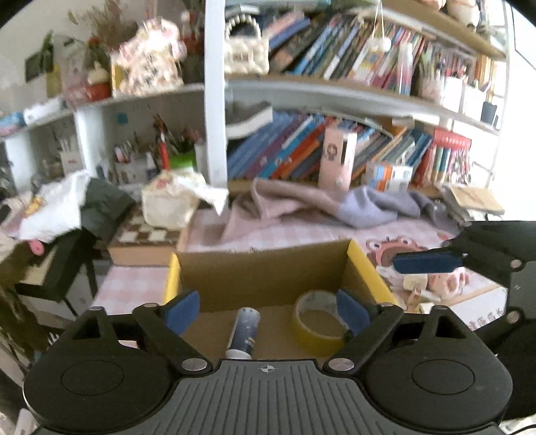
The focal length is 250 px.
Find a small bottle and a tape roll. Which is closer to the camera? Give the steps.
Small bottle: pixel (244, 333), depth ≈ 29.3 cm
Tape roll: pixel (318, 323), depth ≈ 33.9 cm
Comparison: 29.3 < 33.9
Answer: small bottle
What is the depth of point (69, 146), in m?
0.571
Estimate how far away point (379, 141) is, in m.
0.639
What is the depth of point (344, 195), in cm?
55.2
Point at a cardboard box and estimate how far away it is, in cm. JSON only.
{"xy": [265, 268], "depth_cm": 31.9}
